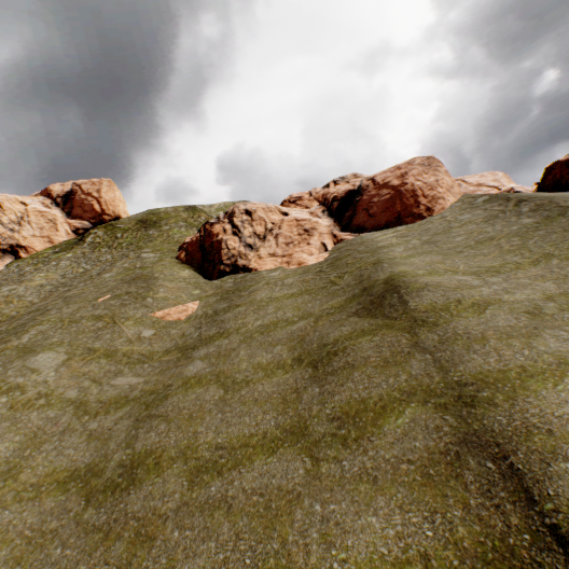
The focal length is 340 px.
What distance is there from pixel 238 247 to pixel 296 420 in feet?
66.5

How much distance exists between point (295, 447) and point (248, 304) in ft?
35.0

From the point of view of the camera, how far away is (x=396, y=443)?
715cm

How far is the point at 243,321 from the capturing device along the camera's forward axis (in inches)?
635

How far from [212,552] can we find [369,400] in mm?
4339

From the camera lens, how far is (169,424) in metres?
10.6

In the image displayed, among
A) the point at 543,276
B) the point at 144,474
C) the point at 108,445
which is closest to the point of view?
the point at 144,474

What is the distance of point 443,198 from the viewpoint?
24.3 metres

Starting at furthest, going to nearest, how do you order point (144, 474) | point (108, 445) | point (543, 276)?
point (543, 276), point (108, 445), point (144, 474)

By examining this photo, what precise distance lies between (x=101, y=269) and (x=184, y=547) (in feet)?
110

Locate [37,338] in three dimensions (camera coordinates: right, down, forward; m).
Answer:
(-13.92, 3.03, 18.86)

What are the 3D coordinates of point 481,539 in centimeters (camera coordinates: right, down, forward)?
(271, 352, 521)

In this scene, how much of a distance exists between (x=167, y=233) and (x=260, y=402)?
120 ft

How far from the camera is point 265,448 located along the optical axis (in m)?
8.45

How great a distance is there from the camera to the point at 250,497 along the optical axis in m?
7.32

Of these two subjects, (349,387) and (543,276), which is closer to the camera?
(349,387)

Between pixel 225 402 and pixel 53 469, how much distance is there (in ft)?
18.0

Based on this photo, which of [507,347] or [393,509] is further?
[507,347]

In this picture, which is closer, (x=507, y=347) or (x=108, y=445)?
(x=507, y=347)

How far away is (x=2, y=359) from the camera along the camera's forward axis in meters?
17.2

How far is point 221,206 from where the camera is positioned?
53.1 meters

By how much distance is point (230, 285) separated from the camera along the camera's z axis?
76.9 ft

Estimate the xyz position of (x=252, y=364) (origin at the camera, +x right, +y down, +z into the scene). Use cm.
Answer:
(-116, 280, 1236)
